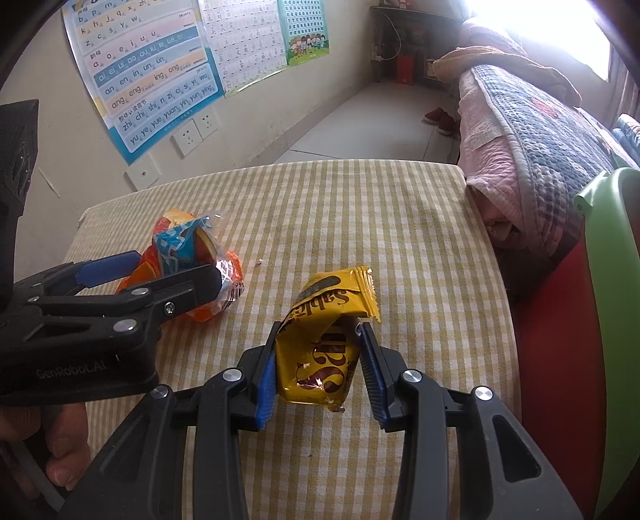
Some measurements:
Which one is closer to the lens, the point at (x=212, y=92) or the point at (x=280, y=352), in this image?
=> the point at (x=280, y=352)
How much further from the camera does the point at (x=261, y=208) appear to be than the point at (x=305, y=437) in cm?
=> 9.3 centimetres
camera to the point at (x=191, y=102) distance pls
Answer in cm.
=> 53.4 centimetres
Work out which of the point at (x=451, y=345) and the point at (x=191, y=128) is closer to the camera.
=> the point at (x=451, y=345)
